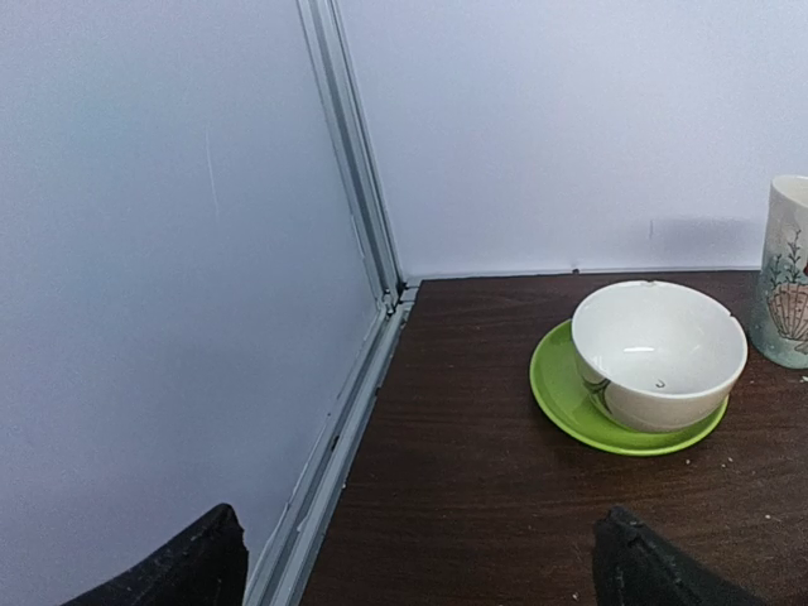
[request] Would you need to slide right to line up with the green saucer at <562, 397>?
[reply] yes
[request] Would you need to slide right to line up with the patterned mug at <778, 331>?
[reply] yes
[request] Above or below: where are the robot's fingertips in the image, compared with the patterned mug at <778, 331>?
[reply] below
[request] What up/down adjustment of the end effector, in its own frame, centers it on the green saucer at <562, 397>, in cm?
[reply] down: 8.1
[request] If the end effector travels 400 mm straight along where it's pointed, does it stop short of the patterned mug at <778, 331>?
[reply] no
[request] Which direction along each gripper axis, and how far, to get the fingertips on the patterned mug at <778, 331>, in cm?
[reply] right: 28.5, down: 2.8, forward: 16.5
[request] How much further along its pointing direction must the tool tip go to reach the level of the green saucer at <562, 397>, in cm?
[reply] 17.1
